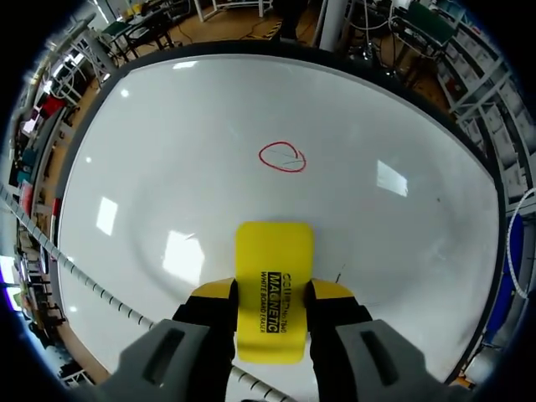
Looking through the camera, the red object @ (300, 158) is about 5.8 in away.
